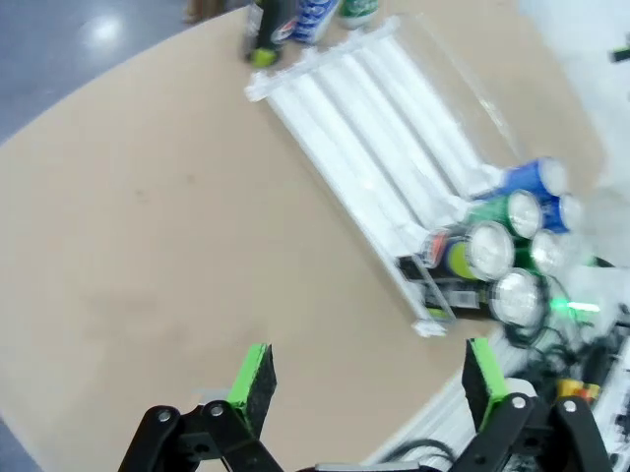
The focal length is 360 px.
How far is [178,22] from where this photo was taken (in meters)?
1.276

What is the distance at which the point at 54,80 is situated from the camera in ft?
3.619

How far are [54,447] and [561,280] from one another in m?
1.011

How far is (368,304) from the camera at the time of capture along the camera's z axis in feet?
1.373

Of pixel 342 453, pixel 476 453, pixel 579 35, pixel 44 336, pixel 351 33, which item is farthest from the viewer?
pixel 579 35

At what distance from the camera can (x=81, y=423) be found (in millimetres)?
303

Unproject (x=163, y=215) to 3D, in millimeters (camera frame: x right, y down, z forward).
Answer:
(-161, -27, 360)

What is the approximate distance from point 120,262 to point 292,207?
0.201m

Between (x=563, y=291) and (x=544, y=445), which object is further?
(x=563, y=291)

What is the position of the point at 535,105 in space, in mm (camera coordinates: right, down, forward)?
(424, -259, 560)

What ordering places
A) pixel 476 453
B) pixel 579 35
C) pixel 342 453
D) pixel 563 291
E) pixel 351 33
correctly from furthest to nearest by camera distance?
pixel 579 35 → pixel 563 291 → pixel 351 33 → pixel 342 453 → pixel 476 453

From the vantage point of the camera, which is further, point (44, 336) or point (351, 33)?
point (351, 33)

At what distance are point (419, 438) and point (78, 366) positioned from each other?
0.587 metres

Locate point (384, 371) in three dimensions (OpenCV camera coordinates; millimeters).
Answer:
(87, 162, 417)

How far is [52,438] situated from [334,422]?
344 mm

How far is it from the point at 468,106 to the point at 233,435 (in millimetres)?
556

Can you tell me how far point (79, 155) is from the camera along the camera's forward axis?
0.337 meters

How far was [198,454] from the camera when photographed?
96 millimetres

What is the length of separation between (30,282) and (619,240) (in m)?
2.377

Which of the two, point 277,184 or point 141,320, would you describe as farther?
point 277,184

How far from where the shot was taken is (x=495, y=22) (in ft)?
1.835

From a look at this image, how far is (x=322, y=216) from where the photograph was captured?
1.350 ft

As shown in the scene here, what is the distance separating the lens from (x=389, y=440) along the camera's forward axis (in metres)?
0.408
